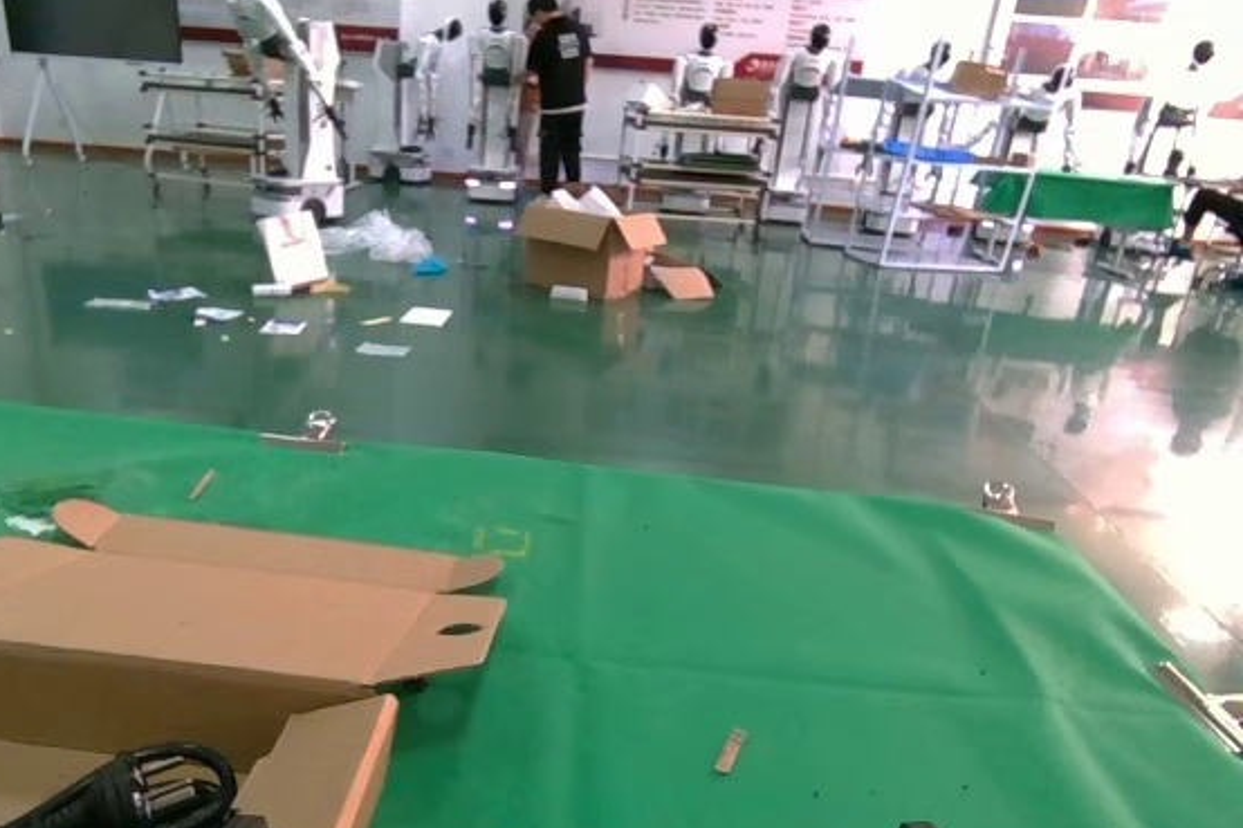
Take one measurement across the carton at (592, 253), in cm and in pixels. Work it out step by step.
True span ≈ 55.9 cm
Opposite edges: (528, 246), (644, 259)
Span in pixels = sqrt((644 - 528)^2 + (259 - 246)^2) = 117 px
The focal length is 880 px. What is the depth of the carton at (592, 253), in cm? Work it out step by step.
Distance = focal length * true span / span in pixels = 880 * 55.9 / 117 = 420.4 cm
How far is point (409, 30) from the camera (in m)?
5.509
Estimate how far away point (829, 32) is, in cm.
524.9
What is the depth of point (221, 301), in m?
3.704
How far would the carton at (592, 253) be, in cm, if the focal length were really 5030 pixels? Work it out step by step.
Distance = focal length * true span / span in pixels = 5030 * 55.9 / 117 = 2403.2 cm
